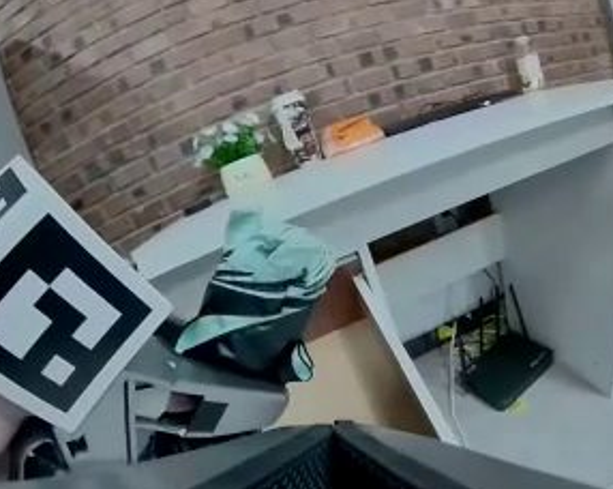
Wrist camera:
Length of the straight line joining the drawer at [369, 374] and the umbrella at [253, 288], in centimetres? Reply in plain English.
Estimated: 29.2 centimeters.
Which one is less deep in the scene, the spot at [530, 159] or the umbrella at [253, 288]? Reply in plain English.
The umbrella at [253, 288], by the look of it.
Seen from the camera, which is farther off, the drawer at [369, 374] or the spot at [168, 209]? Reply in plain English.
The spot at [168, 209] is further.
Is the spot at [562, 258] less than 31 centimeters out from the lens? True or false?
false
